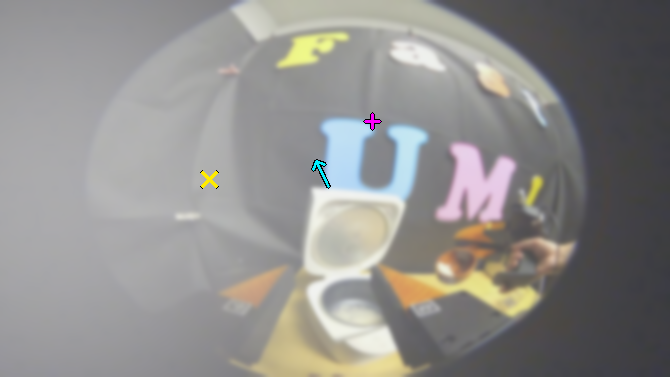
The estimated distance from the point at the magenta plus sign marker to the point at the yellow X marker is 0.620 metres.
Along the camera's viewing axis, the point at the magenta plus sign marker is 0.462 metres out.
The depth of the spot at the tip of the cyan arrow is 0.520 metres.
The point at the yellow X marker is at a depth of 0.507 metres.
